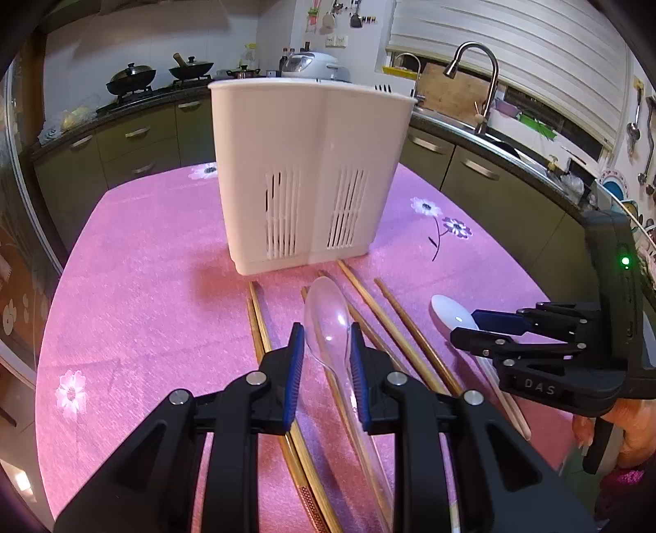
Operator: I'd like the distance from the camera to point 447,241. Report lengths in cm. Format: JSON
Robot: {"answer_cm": 30.0}
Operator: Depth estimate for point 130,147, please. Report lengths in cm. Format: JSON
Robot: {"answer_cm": 92.0}
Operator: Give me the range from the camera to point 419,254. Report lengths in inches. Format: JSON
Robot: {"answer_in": 10.7}
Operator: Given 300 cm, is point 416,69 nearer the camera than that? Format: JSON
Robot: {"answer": true}
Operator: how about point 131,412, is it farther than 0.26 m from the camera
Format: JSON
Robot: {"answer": false}
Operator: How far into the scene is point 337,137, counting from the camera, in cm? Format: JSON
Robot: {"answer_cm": 15.1}
